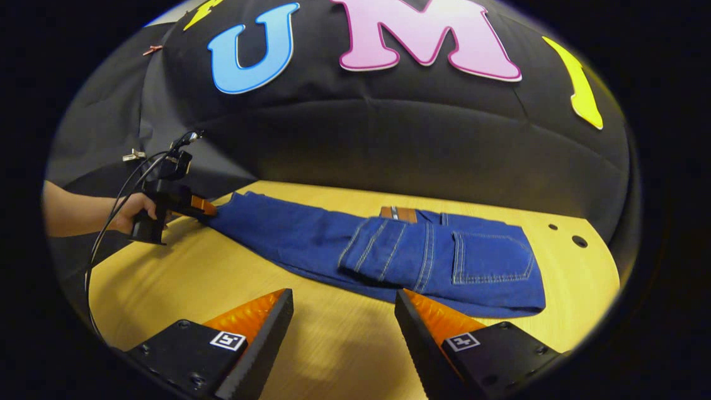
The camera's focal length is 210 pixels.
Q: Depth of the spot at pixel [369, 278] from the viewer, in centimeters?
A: It's 23.2 centimeters away.
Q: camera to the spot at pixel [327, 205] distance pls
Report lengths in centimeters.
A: Roughly 47.6 centimeters.
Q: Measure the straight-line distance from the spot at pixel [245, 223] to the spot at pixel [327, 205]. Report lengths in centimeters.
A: Estimated: 19.5 centimeters.
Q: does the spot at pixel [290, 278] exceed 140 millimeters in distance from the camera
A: Yes
